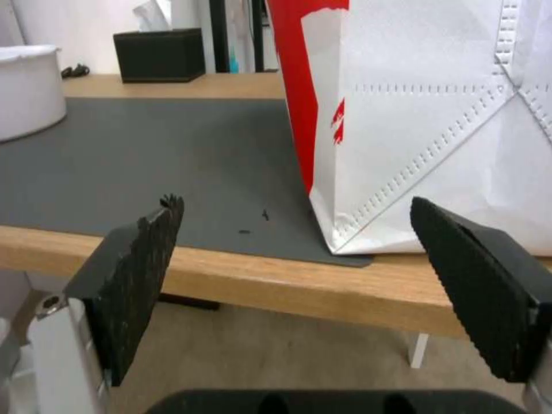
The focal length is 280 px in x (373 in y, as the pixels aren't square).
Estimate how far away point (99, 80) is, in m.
0.83
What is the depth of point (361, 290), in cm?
20.1
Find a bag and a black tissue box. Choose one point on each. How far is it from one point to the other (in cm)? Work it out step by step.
Bag: at (417, 96), depth ≈ 18.2 cm
Black tissue box: at (152, 56), depth ≈ 74.1 cm
Offset across the image ≈ 48.6 cm
Depth offset = 74.1 - 18.2 = 55.9 cm
Total distance = √(offset across the image² + depth offset²) = √(48.6² + 55.9²) = 74.1 cm
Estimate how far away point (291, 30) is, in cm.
21.4
